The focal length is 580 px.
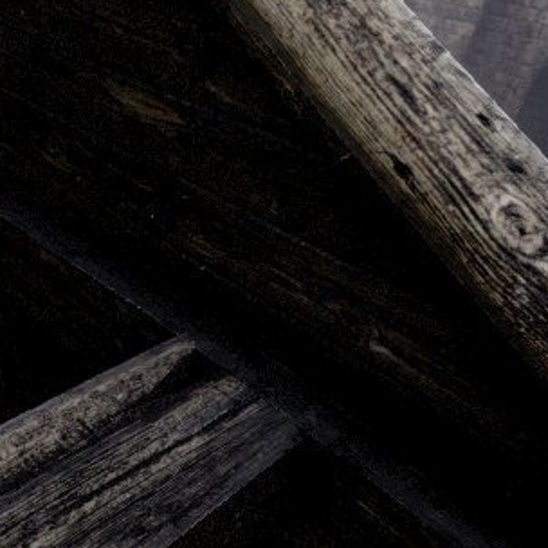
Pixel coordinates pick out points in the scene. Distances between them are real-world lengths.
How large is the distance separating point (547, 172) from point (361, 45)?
0.54 m

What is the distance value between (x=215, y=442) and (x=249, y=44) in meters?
1.21

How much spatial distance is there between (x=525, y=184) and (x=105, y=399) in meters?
1.35

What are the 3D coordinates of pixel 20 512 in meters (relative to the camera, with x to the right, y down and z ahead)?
(-0.67, 0.63, 1.47)

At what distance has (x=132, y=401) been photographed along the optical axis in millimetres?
1886

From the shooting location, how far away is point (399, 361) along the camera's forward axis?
6.24 ft

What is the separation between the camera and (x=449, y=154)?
148cm

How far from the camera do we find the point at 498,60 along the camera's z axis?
67.8 feet

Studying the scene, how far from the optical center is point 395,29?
5.10 ft

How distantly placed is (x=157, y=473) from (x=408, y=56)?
1.33 metres

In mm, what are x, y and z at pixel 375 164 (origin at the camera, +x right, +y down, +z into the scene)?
(242, -280, 1524)

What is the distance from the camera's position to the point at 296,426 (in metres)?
1.98

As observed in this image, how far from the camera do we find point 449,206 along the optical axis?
4.83ft

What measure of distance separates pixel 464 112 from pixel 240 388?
112cm

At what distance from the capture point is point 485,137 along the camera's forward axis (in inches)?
59.2

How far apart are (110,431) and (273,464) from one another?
19.9 inches

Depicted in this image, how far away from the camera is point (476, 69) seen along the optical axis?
21.1 meters

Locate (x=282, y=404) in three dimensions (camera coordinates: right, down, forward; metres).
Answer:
(0.01, 0.44, 2.04)
